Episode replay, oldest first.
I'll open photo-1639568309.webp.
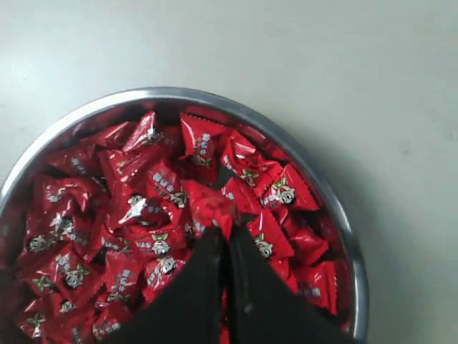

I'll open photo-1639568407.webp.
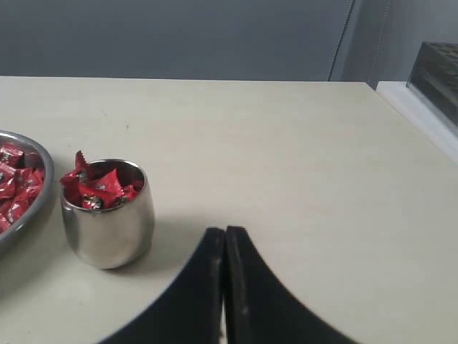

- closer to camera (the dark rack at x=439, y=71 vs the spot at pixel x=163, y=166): the spot at pixel x=163, y=166
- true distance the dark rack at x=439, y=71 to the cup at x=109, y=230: 544 mm
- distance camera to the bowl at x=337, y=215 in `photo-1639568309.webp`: 182 mm
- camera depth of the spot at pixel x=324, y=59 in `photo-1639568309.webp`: 221 mm
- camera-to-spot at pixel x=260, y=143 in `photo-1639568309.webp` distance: 206 mm
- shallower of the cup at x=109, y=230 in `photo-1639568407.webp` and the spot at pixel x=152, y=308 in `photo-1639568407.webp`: the spot at pixel x=152, y=308 in `photo-1639568407.webp`
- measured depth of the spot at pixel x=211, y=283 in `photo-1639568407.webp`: 82 mm
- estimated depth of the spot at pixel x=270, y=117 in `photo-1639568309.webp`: 227 mm
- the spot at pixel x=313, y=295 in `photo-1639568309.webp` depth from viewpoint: 201 mm
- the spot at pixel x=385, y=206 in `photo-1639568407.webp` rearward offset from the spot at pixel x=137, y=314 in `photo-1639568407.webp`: 122 mm
